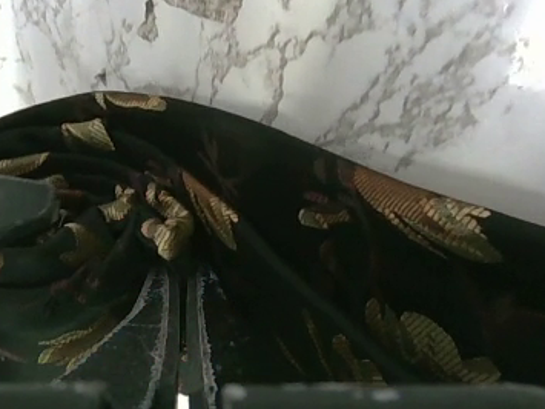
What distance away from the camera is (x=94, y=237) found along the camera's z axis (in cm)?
13.5

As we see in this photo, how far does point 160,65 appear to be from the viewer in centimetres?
14.1

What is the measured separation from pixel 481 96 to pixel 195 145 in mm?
62

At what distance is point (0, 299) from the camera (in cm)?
13.2

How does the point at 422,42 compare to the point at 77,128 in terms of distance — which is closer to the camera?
the point at 422,42

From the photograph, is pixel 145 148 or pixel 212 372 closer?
pixel 212 372

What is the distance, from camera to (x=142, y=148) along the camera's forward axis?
0.457 ft

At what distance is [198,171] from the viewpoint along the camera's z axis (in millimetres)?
131

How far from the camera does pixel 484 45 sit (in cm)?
8.7

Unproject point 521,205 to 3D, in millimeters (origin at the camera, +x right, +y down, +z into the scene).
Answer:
(36, 0, 92)

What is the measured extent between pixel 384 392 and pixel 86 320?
0.113m

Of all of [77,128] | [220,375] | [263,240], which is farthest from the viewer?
[77,128]

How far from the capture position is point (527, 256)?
0.090 metres

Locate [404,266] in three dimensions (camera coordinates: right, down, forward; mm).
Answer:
(22, 10, 104)

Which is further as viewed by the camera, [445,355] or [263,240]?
[263,240]

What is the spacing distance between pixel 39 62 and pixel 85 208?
0.070 meters

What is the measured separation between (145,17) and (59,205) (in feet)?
0.159

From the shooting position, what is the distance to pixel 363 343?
4.35 inches

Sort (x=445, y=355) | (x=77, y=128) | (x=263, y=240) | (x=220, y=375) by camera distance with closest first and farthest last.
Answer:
1. (x=220, y=375)
2. (x=445, y=355)
3. (x=263, y=240)
4. (x=77, y=128)

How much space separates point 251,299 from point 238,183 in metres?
0.024

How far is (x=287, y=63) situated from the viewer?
0.371 ft

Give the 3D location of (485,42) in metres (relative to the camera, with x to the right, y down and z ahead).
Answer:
(0.029, -0.023, 0.087)

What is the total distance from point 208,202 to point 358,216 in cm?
3.5
